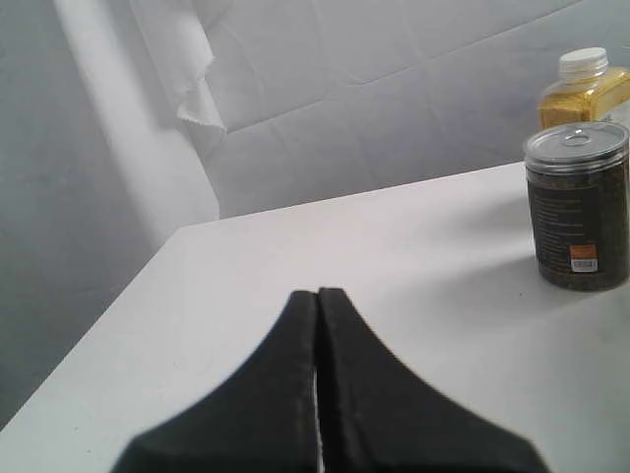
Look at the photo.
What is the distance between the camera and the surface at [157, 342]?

Around 51.0 centimetres

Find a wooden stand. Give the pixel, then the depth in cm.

No wooden stand in view

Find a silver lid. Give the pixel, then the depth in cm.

[576, 144], 36.1 centimetres

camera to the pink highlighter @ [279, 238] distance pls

No pink highlighter visible

